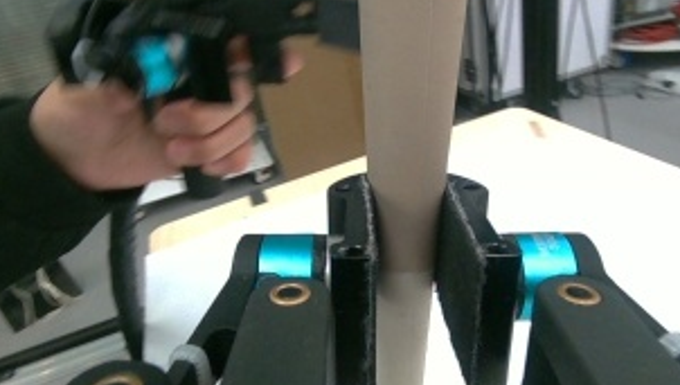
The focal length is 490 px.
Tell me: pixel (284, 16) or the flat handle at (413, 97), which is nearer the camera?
The closer one is the flat handle at (413, 97).

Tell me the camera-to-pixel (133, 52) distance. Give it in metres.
It's about 0.190 m away.

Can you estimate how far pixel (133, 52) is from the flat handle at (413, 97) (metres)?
That's roughly 0.146 m.

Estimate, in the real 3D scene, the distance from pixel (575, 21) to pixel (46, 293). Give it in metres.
Around 2.494 m, point to point.

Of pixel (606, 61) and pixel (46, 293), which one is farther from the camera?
Pixel (606, 61) is deeper.

